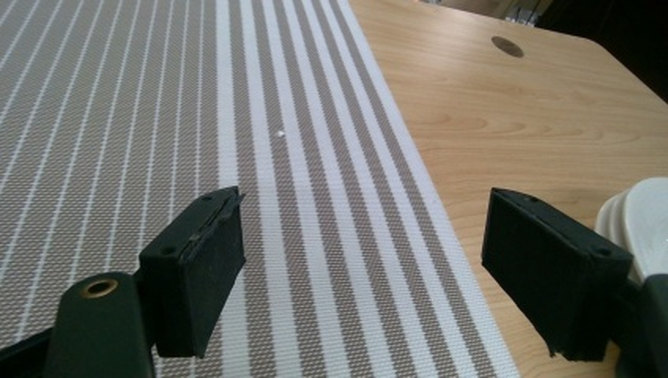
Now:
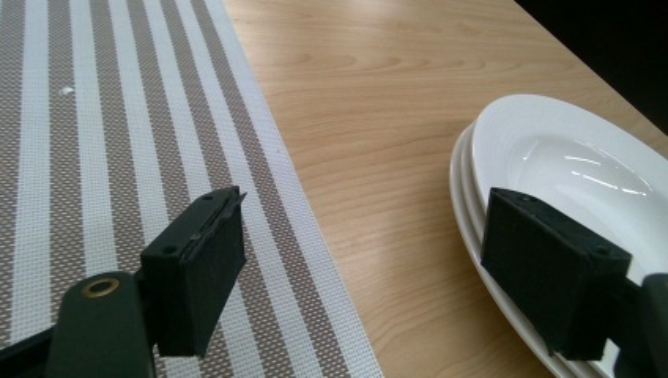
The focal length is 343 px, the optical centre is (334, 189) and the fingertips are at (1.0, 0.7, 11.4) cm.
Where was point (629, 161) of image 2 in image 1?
out of view
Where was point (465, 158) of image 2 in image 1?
[615, 231]
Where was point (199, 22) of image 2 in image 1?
[363, 84]
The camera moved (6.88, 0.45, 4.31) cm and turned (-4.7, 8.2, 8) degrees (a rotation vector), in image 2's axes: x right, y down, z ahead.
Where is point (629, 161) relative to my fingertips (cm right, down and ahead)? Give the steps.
Same point in image 1: out of view, so can't triangulate
Estimated depth: about 24.0 cm
Right of the camera: about 20.9 cm
Down from the camera: about -2.0 cm
Offset = (right, down, depth) - fingertips = (20.9, -2.0, 24.0) - (1.0, 0.7, 11.4) = (19.9, -2.7, 12.6) cm
Would the fingertips close on that exact spot? no
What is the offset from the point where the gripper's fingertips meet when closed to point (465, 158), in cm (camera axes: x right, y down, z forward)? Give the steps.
Same point in image 1: (615, 231)
Lens distortion: small
Without the rotation = (615, 231) rotated by (4.7, -8.2, -8) degrees = (542, 168)
Shift in x = 542 - 465 = 77 px
Pixels from centre = 542 - 334 = 208 px
Depth = (focal length * move right - pixels from centre * move ahead) / shift = (343 * 6.88 - 208 * 4.31) / 77 = (2359.84 - 896.48) / 77 = 1463.36 / 77 = 19.0 cm
Right of the camera = (x - centre x) * depth / focal length = (465 - 334) * 19.0 / 343 = 7.3 cm
Down from the camera = (y - centre y) * depth / focal length = (158 - 189) * 19.0 / 343 = -1.7 cm
Offset = (right, down, depth) - fingertips = (7.3, -1.7, 19.0) - (1.0, 0.7, 11.4) = (6.3, -2.4, 7.6) cm
Would the fingertips close on that exact spot? no
